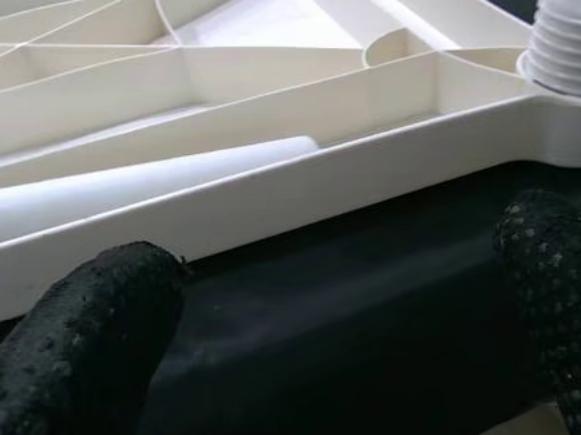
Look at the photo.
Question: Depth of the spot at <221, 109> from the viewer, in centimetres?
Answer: 21.6 cm.

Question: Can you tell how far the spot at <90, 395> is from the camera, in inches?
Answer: 2.6 in.

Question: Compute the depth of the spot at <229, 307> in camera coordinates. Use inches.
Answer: About 7.1 in from the camera.

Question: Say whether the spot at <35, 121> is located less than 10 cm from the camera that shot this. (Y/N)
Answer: N

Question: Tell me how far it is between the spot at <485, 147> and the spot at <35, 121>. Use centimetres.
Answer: About 19.6 cm.

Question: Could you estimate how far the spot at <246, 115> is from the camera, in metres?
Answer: It's roughly 0.219 m from the lens.

